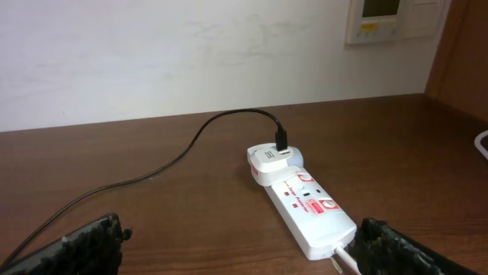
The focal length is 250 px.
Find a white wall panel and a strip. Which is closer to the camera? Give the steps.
White wall panel: at (389, 18), depth ≈ 54.3 cm
Strip: at (306, 202), depth ≈ 29.6 cm
Comparison: 29.6 < 54.3
Closer to the camera: strip
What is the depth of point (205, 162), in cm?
43.1
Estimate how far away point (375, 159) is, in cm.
40.9
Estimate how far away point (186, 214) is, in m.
0.328
